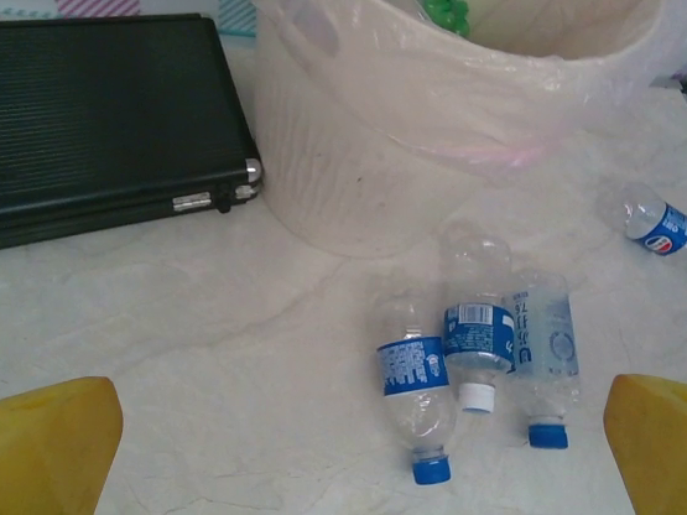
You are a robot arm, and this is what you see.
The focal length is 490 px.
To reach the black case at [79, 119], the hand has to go left.
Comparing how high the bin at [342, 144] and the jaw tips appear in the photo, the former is higher.
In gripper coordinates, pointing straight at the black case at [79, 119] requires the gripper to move down.
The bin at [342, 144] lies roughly 0.248 m from the fingertips.
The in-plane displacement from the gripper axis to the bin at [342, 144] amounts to 0.011 m to the left and 0.025 m down.
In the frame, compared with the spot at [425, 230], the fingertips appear lower.
